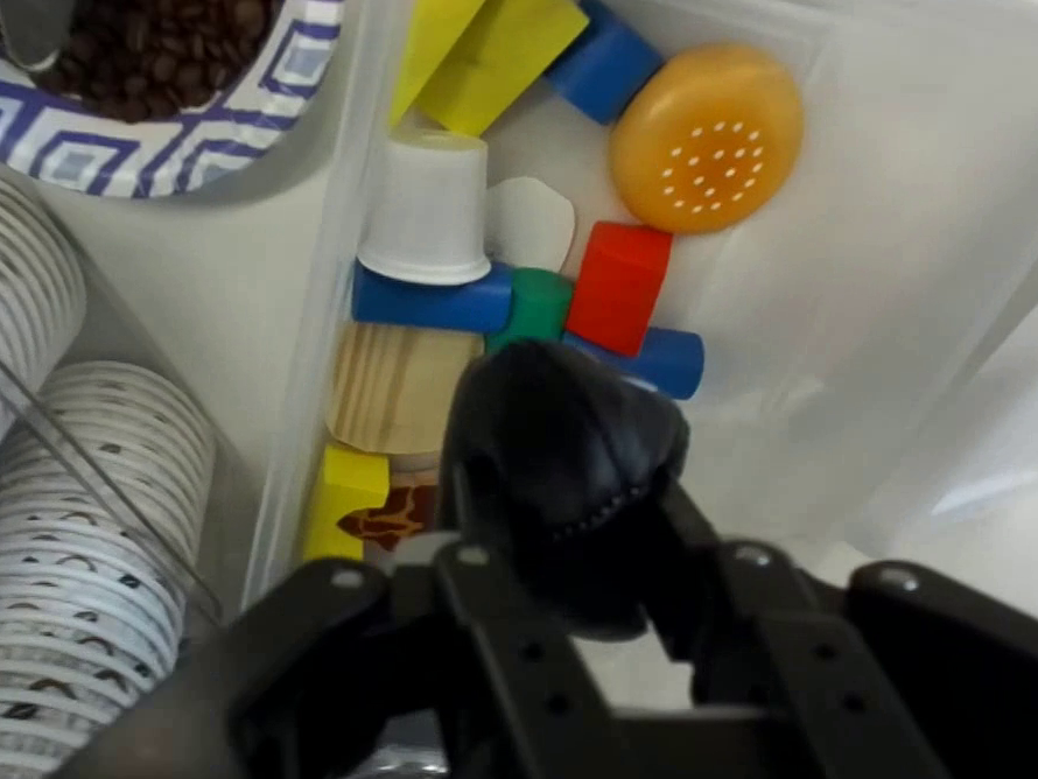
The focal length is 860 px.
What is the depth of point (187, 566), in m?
0.327
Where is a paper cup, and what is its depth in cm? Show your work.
Pixel: (425, 225)
Opposite edges: (422, 282), (437, 130)
Size in pixels = sqrt((437 - 422)**2 + (282 - 130)**2) = 153 px
Physical size ~ 5.4 cm
Depth = focal length * physical size / size in pixels = 860 * 5.4 / 153 = 30.4 cm
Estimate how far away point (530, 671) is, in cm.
9.3
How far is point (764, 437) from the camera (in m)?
0.418
